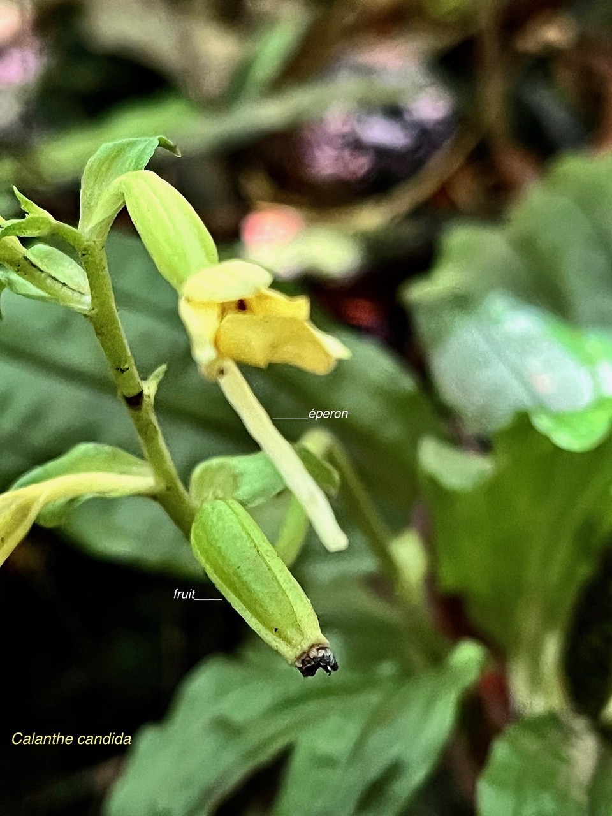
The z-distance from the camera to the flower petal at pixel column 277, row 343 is 11.7 cm.
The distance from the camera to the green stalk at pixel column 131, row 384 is 12.3 cm.
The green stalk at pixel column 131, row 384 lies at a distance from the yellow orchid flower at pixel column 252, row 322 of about 1.7 cm.
